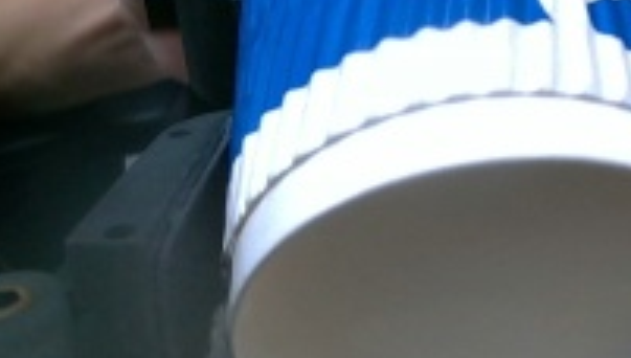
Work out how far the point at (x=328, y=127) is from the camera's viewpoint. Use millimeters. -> 58mm
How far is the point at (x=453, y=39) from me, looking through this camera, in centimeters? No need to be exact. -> 6cm
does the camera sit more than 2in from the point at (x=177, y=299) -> yes
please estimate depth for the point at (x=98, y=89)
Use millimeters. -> 398mm
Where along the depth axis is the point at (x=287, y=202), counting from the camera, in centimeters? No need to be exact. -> 6cm
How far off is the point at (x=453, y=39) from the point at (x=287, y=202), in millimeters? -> 20mm
